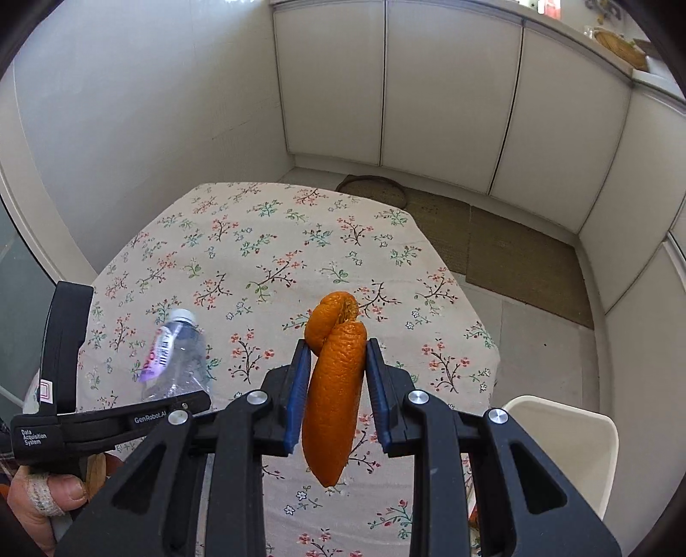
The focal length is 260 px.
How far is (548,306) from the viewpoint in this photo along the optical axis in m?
0.57

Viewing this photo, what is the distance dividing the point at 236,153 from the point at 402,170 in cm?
57.7

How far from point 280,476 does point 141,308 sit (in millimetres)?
284

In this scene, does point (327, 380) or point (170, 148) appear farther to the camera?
point (170, 148)

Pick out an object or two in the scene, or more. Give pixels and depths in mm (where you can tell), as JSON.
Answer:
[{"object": "white bin", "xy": [562, 446]}, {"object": "brown mat", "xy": [514, 253], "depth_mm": 709}]

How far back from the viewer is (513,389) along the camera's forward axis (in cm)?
45.0

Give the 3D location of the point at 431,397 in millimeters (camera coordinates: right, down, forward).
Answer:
(31, 38, 78)

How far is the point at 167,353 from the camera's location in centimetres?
19.3

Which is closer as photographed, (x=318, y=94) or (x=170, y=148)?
(x=170, y=148)

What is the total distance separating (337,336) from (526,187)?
91.2 centimetres

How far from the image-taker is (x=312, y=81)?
71.3cm

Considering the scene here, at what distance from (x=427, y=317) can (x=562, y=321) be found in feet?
1.97

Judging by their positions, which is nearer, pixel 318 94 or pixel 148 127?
pixel 148 127

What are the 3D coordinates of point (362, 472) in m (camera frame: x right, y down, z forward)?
(0.021, 0.159, 0.181)

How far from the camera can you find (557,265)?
67.1 centimetres

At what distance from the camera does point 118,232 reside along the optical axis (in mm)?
464

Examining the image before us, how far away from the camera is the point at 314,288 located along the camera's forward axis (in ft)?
1.00

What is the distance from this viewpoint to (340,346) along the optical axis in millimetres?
105
